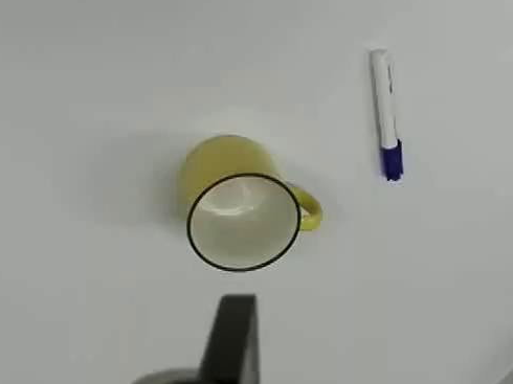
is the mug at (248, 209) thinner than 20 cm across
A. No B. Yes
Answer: B
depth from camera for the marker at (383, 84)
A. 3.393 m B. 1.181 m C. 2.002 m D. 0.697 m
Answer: D
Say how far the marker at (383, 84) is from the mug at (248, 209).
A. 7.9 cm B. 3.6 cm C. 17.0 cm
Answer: C
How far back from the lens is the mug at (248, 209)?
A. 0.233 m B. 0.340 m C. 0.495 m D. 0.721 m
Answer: D
